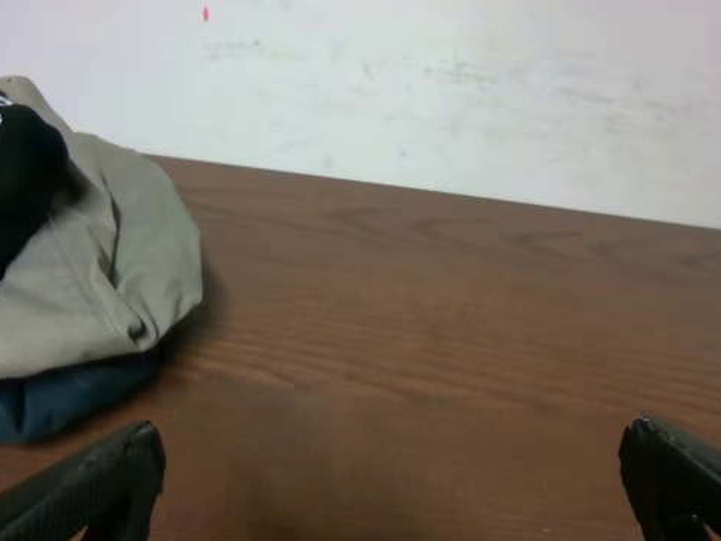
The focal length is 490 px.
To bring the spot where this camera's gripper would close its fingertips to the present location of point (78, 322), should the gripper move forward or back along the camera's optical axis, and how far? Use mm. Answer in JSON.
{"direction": "forward", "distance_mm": 139}

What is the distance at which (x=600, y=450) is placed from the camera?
0.978ft

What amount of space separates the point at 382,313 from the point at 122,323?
206mm

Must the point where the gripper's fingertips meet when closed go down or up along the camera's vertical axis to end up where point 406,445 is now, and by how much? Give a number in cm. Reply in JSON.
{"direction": "down", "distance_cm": 7.1}

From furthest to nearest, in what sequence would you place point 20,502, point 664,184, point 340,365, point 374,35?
1. point 664,184
2. point 374,35
3. point 340,365
4. point 20,502

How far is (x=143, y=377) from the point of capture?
0.29 meters

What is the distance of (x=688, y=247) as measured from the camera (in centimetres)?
56.1

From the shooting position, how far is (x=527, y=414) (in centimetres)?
32.0

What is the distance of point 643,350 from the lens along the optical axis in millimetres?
387

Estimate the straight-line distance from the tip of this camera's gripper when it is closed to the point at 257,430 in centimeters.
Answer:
21.6

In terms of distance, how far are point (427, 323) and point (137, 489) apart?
31.7 centimetres

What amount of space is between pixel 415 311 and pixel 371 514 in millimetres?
180

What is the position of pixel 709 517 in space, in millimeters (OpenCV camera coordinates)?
(52, 37, 68)

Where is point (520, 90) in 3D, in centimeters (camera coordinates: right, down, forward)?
(18.4, -20.6, 54.7)

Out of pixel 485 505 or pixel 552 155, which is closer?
pixel 485 505

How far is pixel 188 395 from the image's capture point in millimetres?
309

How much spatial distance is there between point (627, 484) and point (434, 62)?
526 mm

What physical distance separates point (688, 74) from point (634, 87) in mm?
60

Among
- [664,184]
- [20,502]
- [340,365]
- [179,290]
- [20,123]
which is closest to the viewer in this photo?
[20,502]

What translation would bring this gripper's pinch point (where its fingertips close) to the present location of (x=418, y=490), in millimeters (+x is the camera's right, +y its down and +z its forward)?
(26, 87, 171)

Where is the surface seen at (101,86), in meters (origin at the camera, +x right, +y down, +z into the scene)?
(-0.302, -0.215, 0.590)

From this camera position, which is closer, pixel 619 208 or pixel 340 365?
pixel 340 365

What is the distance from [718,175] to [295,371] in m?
0.58

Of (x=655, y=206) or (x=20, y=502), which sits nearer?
(x=20, y=502)

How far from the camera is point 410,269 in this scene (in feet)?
1.49

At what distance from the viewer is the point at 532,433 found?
306 millimetres

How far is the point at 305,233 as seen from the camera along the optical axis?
0.49 metres
